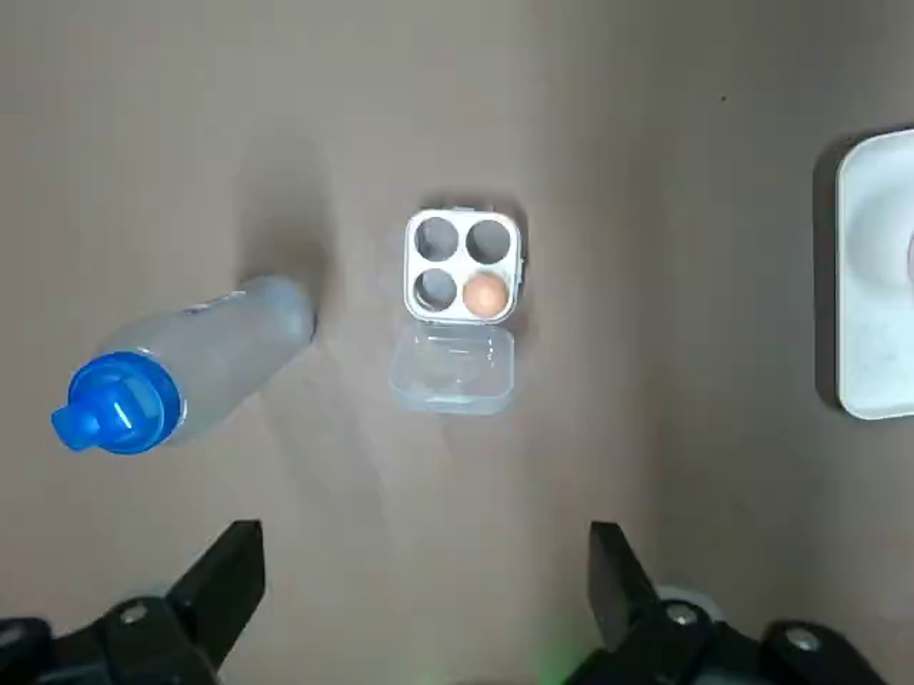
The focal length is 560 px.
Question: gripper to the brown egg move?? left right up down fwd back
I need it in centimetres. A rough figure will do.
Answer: right: 2; up: 6; forward: 35

